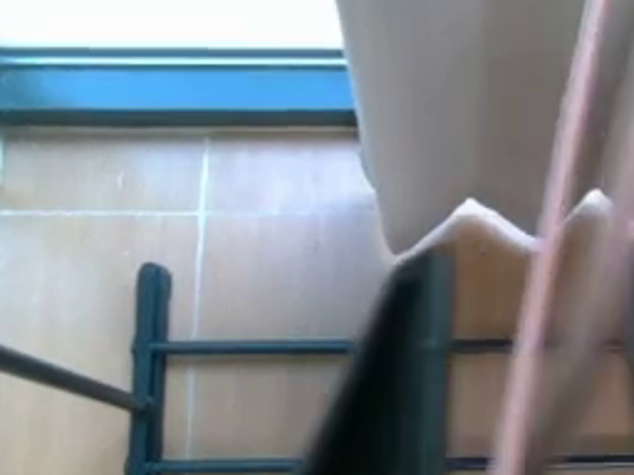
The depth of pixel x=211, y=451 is 1.1 m.
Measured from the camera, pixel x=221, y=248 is 1.2 m away.
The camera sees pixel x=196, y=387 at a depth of 1.2 m.
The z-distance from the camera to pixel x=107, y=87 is 1.3 m.
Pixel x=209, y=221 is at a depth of 1.2 m.
